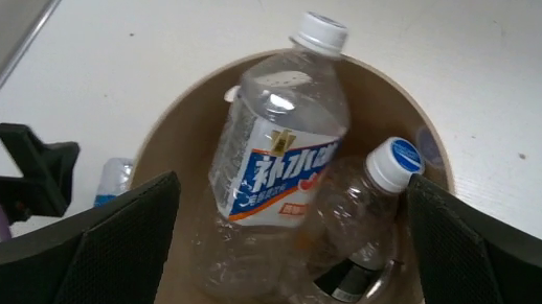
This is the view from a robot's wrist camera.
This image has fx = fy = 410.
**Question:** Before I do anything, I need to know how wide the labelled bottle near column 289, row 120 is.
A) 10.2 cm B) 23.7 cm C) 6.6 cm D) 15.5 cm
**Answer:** C) 6.6 cm

